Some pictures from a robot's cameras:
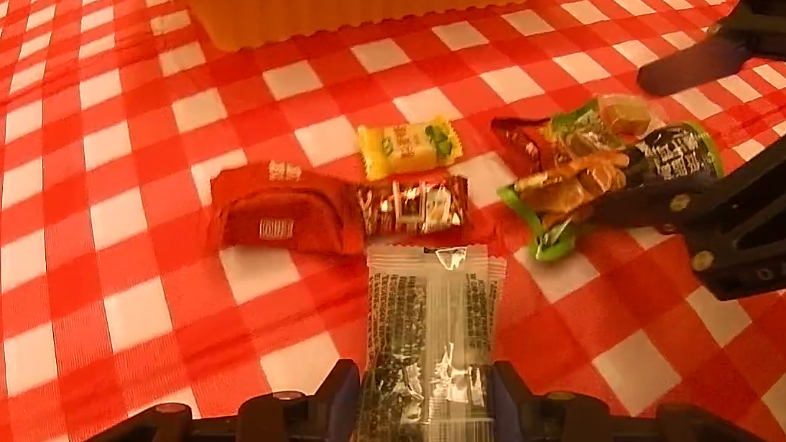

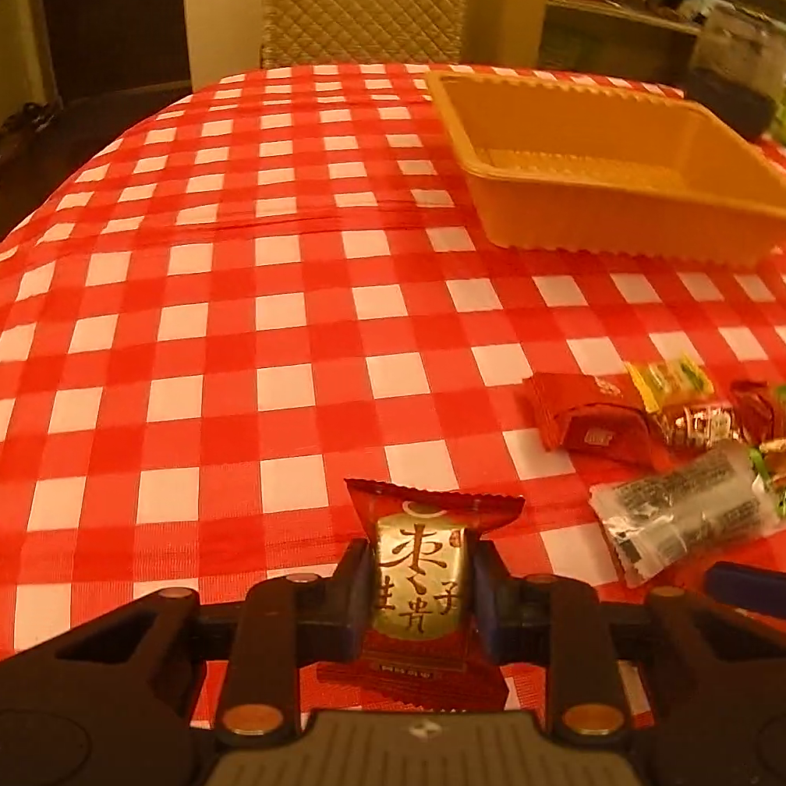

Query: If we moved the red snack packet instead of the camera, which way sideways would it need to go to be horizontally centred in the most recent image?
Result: Left
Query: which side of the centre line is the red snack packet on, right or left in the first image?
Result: Left
